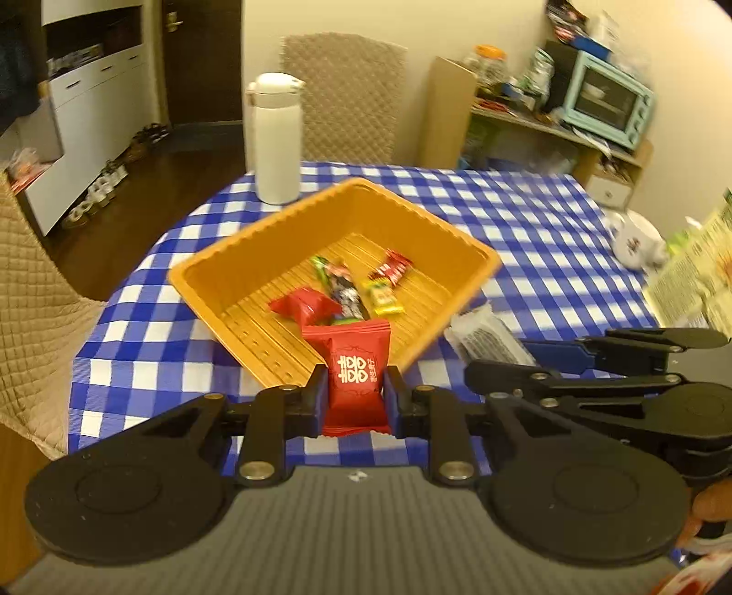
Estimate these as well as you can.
camera range to the spot at column 378, row 220: 42.4 cm
the spot at column 465, row 269/the spot at column 469, row 498 farther from lens: the spot at column 465, row 269
Euclidean the spot at column 469, row 498–the spot at column 192, row 160: 258.4 cm
the spot at column 592, row 289 depth from viewpoint: 42.9 cm
